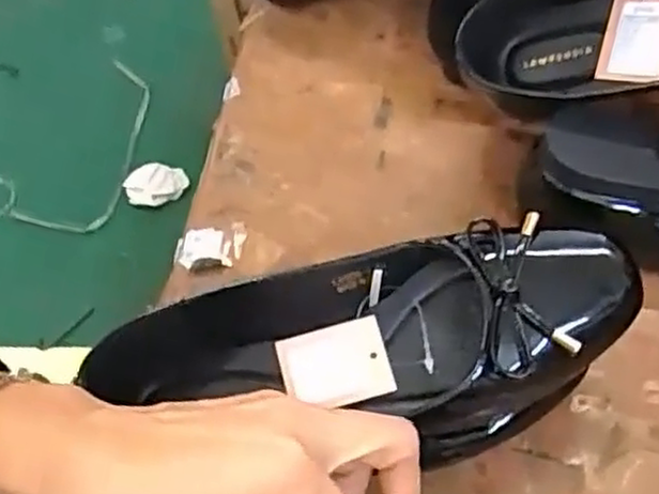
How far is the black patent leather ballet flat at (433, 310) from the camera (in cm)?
36.3
